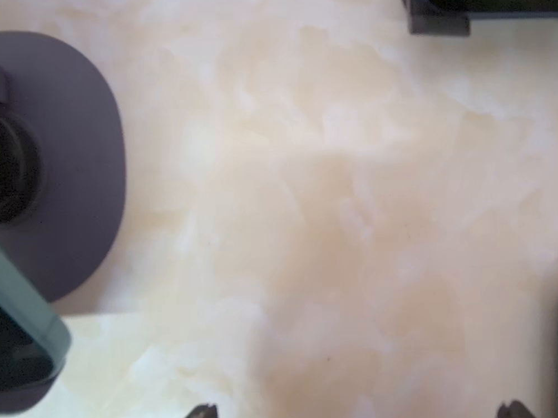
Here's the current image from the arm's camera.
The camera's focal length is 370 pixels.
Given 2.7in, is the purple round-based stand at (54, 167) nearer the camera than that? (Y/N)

N

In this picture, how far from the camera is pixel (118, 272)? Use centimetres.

13cm

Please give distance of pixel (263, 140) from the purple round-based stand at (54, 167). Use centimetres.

6cm

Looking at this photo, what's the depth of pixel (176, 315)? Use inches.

5in

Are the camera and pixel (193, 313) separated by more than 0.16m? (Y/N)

N

